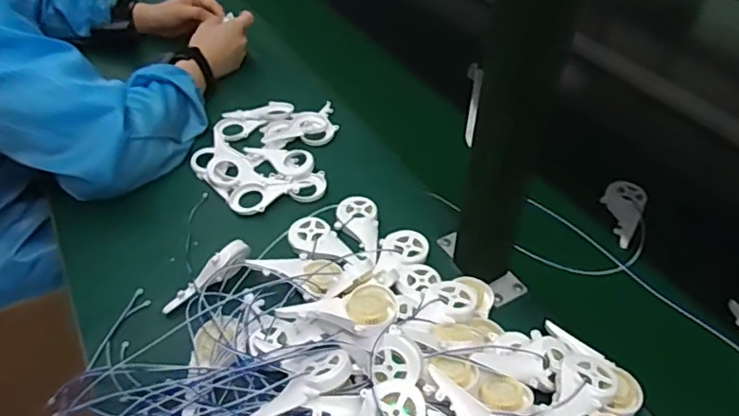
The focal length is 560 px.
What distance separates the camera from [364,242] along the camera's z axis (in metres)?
0.583

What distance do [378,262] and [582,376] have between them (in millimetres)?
213

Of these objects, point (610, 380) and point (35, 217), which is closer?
point (610, 380)

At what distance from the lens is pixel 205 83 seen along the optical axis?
0.786 m

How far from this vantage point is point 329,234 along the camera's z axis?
58.3cm

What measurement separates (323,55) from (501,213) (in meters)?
0.534

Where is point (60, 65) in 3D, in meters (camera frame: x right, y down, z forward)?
(-0.319, -0.147, 0.577)

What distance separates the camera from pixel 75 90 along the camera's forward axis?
0.567 meters

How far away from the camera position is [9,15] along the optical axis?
0.554 m

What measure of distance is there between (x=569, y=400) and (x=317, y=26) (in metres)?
0.810

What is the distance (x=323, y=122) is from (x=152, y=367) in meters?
0.391

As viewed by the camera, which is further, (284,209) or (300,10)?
(300,10)

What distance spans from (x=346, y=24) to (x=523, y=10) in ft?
2.473

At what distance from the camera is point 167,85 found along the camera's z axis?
0.703 metres

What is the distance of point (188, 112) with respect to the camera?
28.65 inches

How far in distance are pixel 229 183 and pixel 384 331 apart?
1.011ft

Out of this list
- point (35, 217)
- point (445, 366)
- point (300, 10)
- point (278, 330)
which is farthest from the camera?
point (300, 10)

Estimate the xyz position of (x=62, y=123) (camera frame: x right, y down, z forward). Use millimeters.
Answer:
(-318, -88, 578)

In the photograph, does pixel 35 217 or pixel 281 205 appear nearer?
pixel 281 205

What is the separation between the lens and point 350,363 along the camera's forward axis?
438mm

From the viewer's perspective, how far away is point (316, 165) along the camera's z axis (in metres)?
0.671

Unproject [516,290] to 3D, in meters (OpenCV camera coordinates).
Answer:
(0.144, 0.081, 0.546)

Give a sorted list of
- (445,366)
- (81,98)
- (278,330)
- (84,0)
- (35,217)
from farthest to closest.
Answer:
(84,0)
(35,217)
(81,98)
(278,330)
(445,366)
